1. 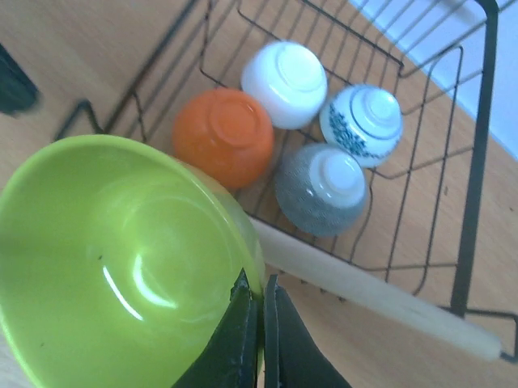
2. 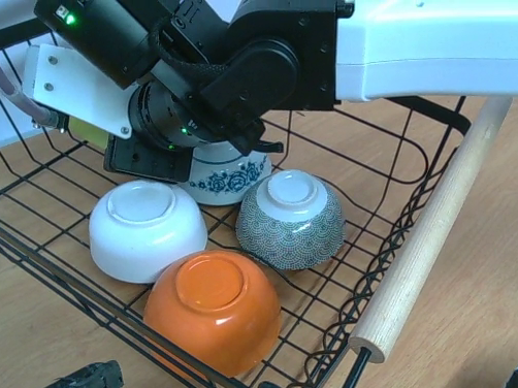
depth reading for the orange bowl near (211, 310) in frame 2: 30.3 cm
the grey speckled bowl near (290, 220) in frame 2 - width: 10.8 cm
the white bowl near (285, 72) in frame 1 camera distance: 36.6 cm
